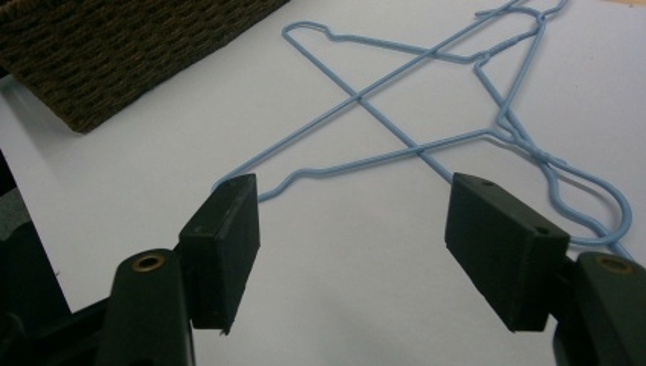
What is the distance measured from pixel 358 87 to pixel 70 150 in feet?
0.98

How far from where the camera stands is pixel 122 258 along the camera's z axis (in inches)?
9.75

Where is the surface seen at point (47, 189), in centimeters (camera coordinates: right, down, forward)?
(-25.7, 0.7, 30.8)

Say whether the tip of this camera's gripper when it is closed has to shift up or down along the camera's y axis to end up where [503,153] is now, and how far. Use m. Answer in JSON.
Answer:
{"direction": "up", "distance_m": 0.028}

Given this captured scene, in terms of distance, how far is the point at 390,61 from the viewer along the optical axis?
321mm

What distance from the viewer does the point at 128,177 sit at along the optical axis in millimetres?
298

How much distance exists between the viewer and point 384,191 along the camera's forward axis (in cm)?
23.7

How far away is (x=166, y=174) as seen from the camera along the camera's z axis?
290 millimetres

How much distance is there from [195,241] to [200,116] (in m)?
0.29

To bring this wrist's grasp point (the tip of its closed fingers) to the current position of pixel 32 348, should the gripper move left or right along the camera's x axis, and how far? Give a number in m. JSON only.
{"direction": "left", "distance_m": 0.061}

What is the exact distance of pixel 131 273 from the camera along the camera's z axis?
62 millimetres

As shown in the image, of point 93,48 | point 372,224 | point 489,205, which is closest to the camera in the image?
point 489,205

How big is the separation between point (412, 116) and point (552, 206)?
11.9 centimetres

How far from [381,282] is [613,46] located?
0.28 meters

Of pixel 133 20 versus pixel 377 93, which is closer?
pixel 377 93

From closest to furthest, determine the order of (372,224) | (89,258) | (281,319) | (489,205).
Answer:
(489,205), (281,319), (372,224), (89,258)

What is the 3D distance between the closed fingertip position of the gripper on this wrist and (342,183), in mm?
136

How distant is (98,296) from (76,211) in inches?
3.75

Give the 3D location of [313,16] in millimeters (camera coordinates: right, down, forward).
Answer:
(-11, -202, 400)

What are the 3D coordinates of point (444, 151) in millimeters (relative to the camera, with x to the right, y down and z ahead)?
(91, -23, 247)

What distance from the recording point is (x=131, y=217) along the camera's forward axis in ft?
0.88

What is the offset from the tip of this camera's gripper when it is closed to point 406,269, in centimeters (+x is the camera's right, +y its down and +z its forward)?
(4.2, 4.6, 8.9)

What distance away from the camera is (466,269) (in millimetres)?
92

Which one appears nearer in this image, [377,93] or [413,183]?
[413,183]

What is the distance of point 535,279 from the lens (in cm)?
7.0

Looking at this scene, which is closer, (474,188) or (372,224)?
(474,188)

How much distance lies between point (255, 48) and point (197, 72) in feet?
0.24
